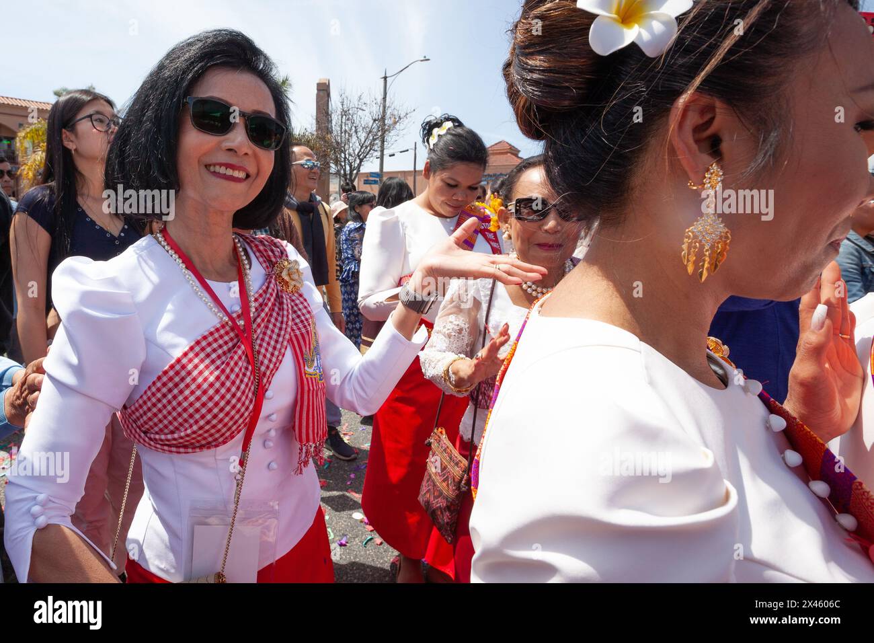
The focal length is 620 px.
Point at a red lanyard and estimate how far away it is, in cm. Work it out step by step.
Pixel: (236, 327)
Opposite edges: (165, 226), (243, 464)
Apparent span = sqrt((243 - 165)^2 + (464 - 226)^2) = 250 px
Physical span ≈ 38.4 cm
Distance = focal length * physical span / apparent span = 620 * 38.4 / 250 = 95.2 cm
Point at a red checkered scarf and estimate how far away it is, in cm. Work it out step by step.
Pixel: (227, 377)
Opposite edges: (148, 447), (311, 312)
Apparent span = sqrt((311 - 148)^2 + (447 - 312)^2) = 212 px
Physical span ≈ 30.8 cm
Distance = focal length * physical span / apparent span = 620 * 30.8 / 212 = 90.1 cm
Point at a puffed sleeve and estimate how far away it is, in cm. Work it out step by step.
Pixel: (596, 488)
Opposite edges: (483, 451), (735, 530)
Apparent span = sqrt((735 - 483)^2 + (530 - 451)^2) = 264 px
Physical span ≈ 22.8 cm
Distance = focal length * physical span / apparent span = 620 * 22.8 / 264 = 53.5 cm
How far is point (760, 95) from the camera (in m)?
0.589
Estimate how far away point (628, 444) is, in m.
0.535
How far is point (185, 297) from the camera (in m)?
0.932
